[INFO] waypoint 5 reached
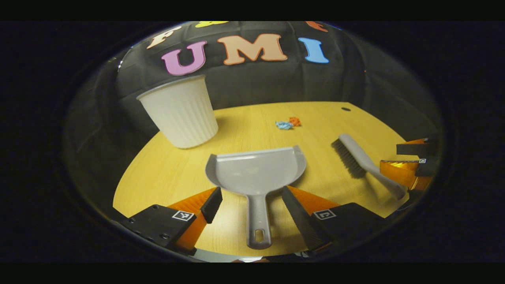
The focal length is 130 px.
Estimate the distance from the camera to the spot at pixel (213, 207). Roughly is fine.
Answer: Maybe 12 cm.
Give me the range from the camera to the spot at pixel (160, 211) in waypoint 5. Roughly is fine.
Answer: About 7 cm from the camera.
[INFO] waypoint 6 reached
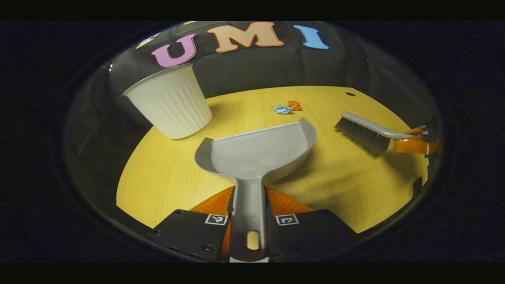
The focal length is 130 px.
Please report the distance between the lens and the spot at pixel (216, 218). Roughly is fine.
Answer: It's roughly 7 cm from the lens.
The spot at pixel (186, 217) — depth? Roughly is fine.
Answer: Roughly 7 cm from the viewpoint.
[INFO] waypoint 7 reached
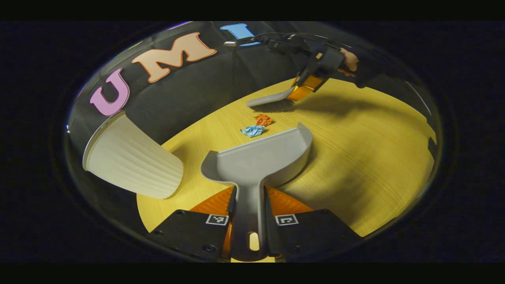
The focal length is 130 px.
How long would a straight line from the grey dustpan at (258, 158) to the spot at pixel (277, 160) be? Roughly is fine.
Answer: The distance is about 4 cm.
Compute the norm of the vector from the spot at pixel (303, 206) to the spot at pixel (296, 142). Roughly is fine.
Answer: Around 16 cm.
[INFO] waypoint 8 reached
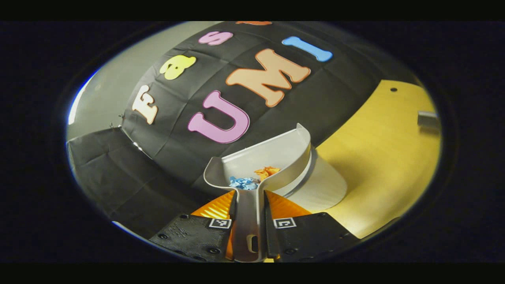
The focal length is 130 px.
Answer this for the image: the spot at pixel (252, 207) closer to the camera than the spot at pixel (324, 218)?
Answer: no
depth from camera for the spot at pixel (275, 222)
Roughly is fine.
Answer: It's 7 cm away.
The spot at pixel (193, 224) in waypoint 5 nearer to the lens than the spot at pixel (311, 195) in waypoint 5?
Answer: yes
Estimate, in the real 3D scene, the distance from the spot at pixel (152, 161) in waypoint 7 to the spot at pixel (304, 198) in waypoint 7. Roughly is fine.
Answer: Roughly 31 cm in a straight line.
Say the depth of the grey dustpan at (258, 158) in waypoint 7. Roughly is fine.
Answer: Roughly 24 cm.
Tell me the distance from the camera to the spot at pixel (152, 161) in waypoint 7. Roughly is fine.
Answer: It's 21 cm away.
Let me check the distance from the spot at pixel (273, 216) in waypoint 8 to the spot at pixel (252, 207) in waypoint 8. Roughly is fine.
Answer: Looks like 3 cm.
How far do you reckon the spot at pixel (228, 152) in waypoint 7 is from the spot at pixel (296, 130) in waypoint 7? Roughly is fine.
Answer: ~16 cm
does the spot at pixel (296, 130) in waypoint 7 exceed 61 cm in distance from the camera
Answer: no
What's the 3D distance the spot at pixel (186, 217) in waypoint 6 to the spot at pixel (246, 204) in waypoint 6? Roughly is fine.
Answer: Somewhere around 6 cm.
